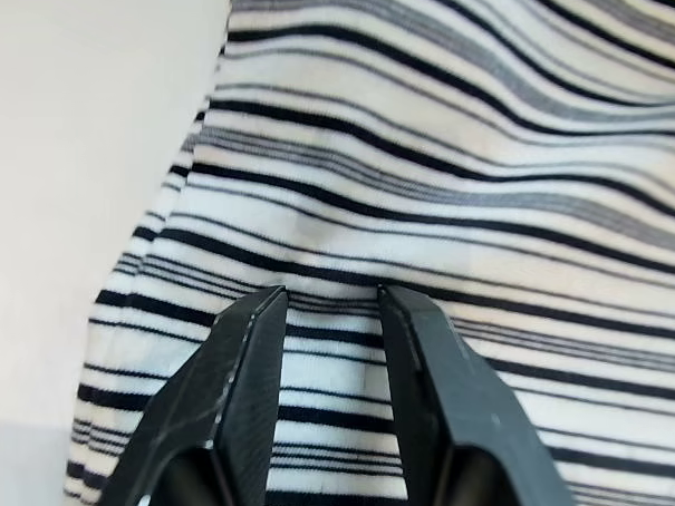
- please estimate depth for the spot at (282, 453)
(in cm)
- 9 cm
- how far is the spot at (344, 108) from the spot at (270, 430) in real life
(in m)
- 0.09 m
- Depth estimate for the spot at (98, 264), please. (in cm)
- 10 cm
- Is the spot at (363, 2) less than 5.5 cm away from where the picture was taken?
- No
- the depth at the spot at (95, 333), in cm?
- 9 cm
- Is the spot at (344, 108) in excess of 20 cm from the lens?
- No
